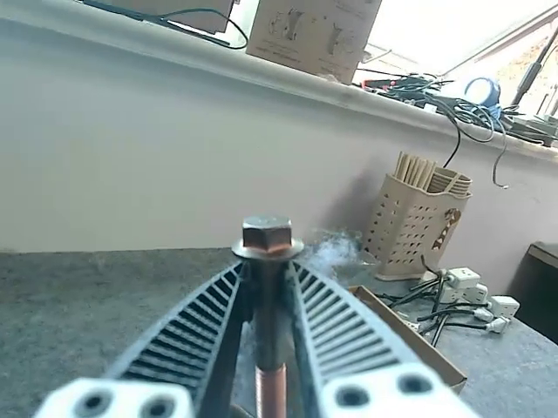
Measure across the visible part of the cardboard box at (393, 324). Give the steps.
Physical span ≈ 15.6 cm
Endpoints: (352, 287), (463, 386)
Apparent span = √((463 − 352)² + (386 − 287)²) = 149 px
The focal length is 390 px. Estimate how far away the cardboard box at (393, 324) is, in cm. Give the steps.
Depth = focal length × physical span ÷ apparent span = 390 × 15.6 ÷ 149 = 40.8 cm
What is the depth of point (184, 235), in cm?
54.0
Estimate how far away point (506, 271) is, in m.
1.075
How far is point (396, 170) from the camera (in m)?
0.640
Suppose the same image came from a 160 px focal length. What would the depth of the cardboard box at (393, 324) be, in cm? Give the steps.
Depth = focal length × physical span ÷ apparent span = 160 × 15.6 ÷ 149 = 16.8 cm
